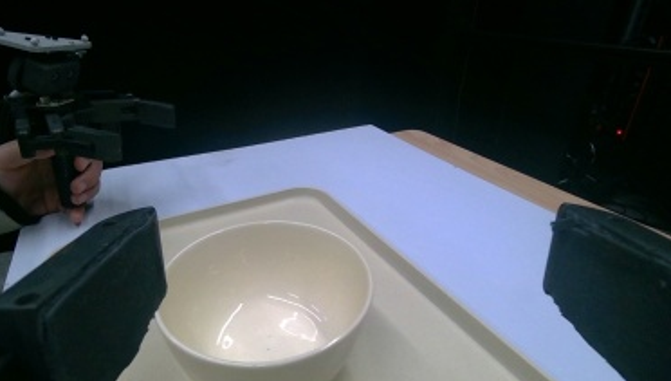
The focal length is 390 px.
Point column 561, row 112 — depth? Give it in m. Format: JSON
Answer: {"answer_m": 1.427}
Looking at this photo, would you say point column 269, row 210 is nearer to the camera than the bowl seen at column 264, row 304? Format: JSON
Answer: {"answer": false}
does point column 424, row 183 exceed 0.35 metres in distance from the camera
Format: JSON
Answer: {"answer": true}
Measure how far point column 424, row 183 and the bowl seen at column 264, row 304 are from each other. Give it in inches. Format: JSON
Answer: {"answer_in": 10.7}
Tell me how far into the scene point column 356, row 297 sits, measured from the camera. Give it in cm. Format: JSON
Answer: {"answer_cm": 23.8}
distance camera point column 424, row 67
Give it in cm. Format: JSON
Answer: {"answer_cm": 130.4}
